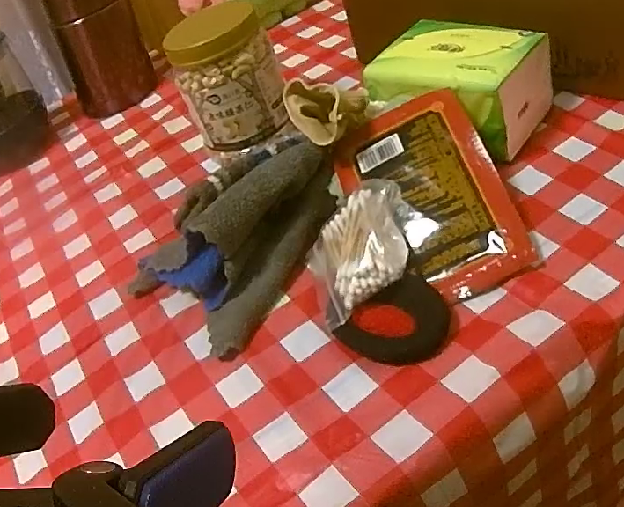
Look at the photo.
The point at column 415, row 372: less than 81 cm from camera?
Yes.
At what distance from the camera does the point at column 232, row 334 appear?
45.8 cm.
I'm trying to tell which is farther from the camera, the point at column 622, row 379 or the point at column 600, row 155.
The point at column 600, row 155.
So how far away from us is the point at column 454, row 111 in this picture?
48.0 cm.
Where along the depth axis is the point at column 223, row 403, counting from the camera?
42.8 cm.
What's the distance between the point at column 415, row 372 and the point at column 454, row 111?
20.3 cm.
